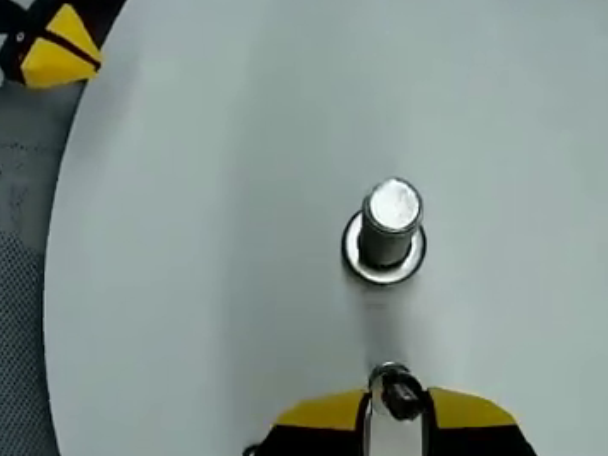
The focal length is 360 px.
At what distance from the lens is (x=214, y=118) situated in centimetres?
20.5

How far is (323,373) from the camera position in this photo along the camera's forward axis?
0.155 meters

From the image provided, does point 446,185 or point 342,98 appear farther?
point 342,98

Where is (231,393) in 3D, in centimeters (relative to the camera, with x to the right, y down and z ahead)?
(-3.8, 7.8, 15.8)

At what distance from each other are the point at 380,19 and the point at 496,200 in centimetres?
14.6

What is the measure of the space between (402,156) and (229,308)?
0.380ft

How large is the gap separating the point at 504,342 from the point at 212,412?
0.477 feet

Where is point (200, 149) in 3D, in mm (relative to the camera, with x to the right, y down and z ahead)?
(-61, -44, 199)

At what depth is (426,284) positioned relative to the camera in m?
0.159

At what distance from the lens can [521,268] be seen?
0.502 feet

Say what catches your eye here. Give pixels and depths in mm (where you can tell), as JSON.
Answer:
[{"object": "washer", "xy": [397, 391]}, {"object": "threaded stud", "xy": [388, 233], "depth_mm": 104}]

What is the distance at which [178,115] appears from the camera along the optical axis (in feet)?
0.690

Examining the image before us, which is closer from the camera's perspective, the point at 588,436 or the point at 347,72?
the point at 588,436

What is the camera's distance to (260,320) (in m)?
0.166

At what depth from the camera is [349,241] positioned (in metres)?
0.154

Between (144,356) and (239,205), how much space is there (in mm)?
95

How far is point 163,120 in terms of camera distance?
0.211m
